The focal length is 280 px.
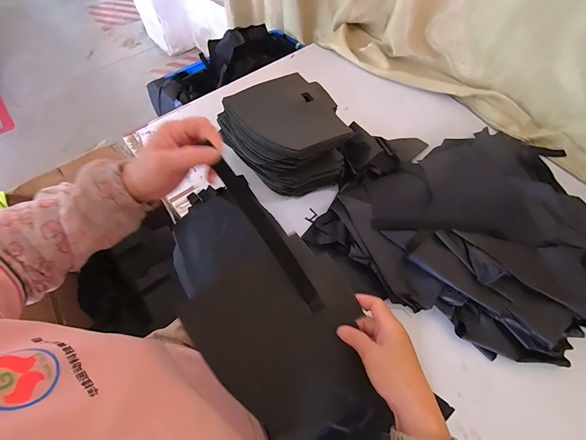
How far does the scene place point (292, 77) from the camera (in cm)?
63.5

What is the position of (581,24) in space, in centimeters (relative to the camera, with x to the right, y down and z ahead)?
(62.3, -42.4, 60.3)

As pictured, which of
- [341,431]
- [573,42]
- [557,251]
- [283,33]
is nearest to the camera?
[341,431]

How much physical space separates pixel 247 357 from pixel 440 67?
991 millimetres

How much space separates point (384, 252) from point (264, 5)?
51.38 inches

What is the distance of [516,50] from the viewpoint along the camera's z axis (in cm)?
71.2

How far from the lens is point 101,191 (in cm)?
30.5

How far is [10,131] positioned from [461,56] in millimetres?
2422

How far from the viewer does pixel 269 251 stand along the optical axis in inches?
24.37

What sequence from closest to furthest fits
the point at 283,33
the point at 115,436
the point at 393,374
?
1. the point at 115,436
2. the point at 393,374
3. the point at 283,33

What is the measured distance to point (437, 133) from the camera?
0.772m

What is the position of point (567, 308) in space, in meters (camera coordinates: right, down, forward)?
(0.467, 0.151, 0.474)

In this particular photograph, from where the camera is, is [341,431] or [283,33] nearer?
[341,431]

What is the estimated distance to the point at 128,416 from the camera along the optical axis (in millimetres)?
229

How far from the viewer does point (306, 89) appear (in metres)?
0.610

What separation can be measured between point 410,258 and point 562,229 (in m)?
0.293

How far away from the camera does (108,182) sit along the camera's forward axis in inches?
12.12

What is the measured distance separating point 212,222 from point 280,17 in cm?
106.7

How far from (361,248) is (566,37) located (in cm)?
68.2

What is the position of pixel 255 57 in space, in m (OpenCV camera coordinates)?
(-0.151, -0.660, 1.129)

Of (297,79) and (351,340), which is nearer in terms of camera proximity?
(351,340)

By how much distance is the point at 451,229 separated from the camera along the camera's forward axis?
0.529m

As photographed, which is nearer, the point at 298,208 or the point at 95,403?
the point at 95,403
